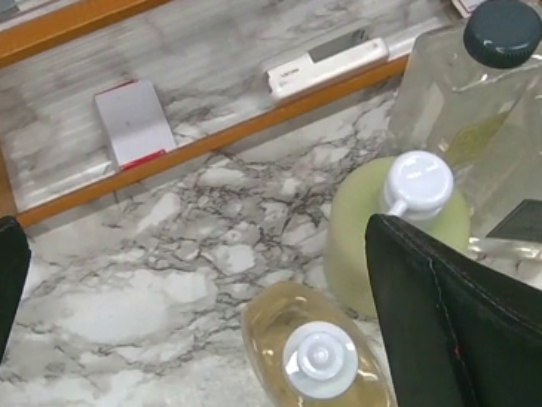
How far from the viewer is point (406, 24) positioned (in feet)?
1.659

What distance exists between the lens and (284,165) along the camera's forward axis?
46.5 centimetres

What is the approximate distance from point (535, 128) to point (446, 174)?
5.6 centimetres

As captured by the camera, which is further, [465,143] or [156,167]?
[156,167]

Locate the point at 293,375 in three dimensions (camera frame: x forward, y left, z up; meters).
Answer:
(0.237, -0.008, -0.067)

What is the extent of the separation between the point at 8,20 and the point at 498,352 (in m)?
0.339

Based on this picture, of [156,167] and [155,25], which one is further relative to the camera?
[155,25]

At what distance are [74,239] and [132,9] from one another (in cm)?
19.9

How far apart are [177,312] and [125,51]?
239 millimetres

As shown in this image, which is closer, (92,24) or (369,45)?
(92,24)

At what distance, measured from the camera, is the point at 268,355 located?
264 mm

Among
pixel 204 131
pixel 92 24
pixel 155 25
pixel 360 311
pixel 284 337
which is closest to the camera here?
pixel 284 337

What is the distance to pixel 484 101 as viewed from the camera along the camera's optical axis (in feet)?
1.045

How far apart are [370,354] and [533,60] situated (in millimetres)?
170

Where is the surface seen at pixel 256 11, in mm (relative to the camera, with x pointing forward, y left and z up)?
(517, 14, 174)

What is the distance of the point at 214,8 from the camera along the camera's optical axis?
52.0cm

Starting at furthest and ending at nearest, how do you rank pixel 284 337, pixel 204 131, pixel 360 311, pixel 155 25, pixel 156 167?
pixel 155 25
pixel 204 131
pixel 156 167
pixel 360 311
pixel 284 337

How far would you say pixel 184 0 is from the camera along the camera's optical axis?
525 millimetres

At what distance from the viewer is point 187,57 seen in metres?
0.504

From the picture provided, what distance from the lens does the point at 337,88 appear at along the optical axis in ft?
1.495

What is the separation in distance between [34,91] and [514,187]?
1.288 feet

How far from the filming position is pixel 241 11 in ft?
1.699

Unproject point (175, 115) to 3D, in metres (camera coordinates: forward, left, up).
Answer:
(0.484, 0.081, 0.075)
